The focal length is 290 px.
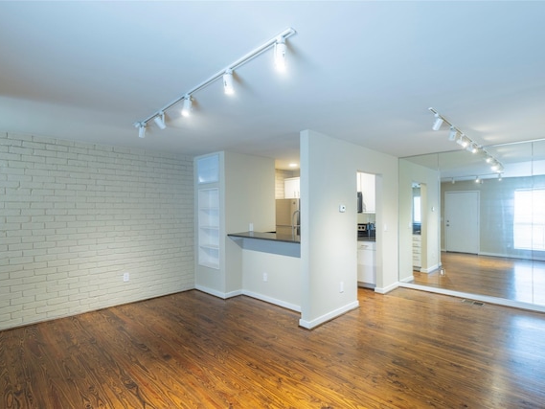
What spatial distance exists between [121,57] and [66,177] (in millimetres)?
3008

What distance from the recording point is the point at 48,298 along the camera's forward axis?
13.0 ft

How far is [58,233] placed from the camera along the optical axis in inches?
160

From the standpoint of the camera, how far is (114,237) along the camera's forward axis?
4523mm

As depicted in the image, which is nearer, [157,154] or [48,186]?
[48,186]

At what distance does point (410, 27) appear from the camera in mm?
1494

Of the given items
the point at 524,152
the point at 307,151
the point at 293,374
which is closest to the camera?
the point at 293,374

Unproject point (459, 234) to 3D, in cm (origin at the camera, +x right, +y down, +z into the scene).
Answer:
(399, 63, 598)

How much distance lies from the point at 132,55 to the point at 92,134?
2.50 m

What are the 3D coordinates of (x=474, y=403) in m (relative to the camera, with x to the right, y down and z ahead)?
(1.50, 1.48, 2.07)

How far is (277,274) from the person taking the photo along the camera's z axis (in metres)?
4.42

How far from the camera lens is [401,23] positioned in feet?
4.81

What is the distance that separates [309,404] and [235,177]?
3485 millimetres

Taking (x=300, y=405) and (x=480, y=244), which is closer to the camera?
(x=300, y=405)

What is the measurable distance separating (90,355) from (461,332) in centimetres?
403

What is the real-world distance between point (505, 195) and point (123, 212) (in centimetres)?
616

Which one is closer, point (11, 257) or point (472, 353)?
point (472, 353)

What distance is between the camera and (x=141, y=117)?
3.10m

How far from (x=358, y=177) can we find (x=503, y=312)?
3.01 meters

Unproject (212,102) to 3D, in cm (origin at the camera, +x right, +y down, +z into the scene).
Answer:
(-54, -92, 262)

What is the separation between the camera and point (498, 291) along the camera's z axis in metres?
4.41

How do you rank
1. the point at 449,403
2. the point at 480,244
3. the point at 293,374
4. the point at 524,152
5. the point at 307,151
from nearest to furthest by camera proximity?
the point at 449,403 → the point at 293,374 → the point at 307,151 → the point at 524,152 → the point at 480,244

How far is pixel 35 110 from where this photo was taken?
2913 millimetres
